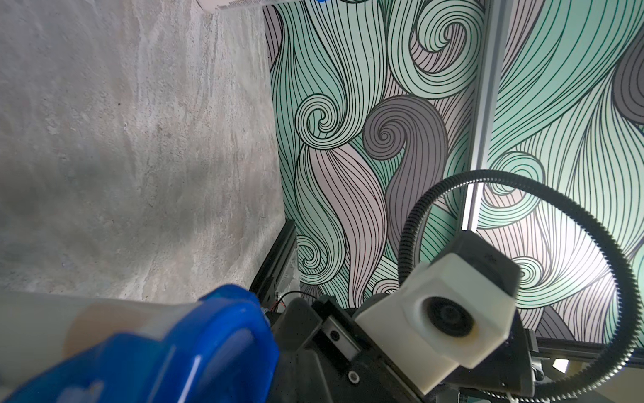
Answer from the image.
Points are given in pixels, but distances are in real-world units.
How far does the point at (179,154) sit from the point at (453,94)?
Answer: 53.8 centimetres
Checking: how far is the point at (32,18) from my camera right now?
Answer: 13.6 centimetres
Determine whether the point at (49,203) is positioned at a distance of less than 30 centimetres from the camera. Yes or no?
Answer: Yes
